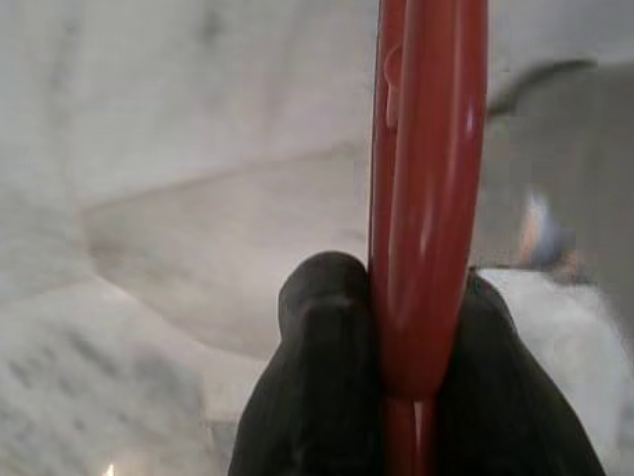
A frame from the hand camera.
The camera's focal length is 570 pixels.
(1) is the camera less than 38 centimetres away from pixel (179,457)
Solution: No.
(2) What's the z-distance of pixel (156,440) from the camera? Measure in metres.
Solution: 0.705 metres.
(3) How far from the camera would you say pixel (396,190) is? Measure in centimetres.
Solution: 6.2 centimetres.
